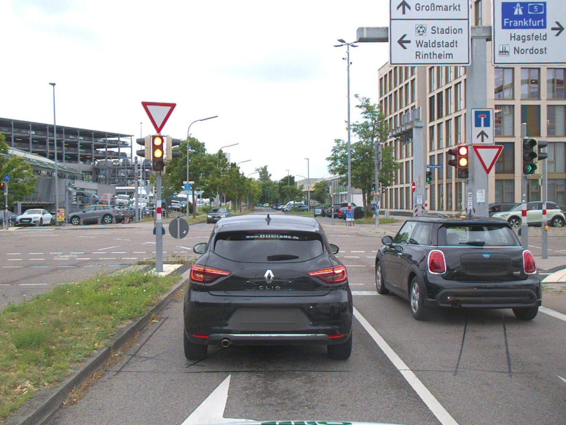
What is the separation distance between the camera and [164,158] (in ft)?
217

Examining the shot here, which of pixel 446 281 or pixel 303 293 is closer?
pixel 303 293

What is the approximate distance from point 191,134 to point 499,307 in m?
49.9

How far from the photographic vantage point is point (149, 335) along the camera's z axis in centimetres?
692

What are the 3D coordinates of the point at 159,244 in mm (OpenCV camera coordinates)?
(-5045, 1259, 23273)

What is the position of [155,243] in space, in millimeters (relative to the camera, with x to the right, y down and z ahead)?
(-5392, 1234, 24185)

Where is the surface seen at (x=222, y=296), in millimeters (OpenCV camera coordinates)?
(-567, 753, 5372)

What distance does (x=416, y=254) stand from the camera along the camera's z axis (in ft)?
25.8

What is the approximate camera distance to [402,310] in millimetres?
8838

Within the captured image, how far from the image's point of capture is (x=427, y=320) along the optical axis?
793 cm

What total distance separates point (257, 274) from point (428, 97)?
7151 centimetres

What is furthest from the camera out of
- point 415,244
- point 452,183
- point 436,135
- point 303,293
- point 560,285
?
point 436,135

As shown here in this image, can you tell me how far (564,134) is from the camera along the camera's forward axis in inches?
2275

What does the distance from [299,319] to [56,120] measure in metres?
41.6

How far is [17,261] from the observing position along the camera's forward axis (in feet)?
56.2

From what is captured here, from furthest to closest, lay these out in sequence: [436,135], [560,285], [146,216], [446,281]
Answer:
1. [436,135]
2. [146,216]
3. [560,285]
4. [446,281]

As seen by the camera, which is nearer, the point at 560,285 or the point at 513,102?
the point at 560,285

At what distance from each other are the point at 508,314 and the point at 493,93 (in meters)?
53.0

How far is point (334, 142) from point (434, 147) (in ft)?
57.2

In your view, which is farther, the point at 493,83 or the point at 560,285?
the point at 493,83

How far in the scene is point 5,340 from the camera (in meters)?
5.80

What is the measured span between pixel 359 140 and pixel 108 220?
26.5 metres

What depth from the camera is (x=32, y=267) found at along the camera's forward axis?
50.3 feet
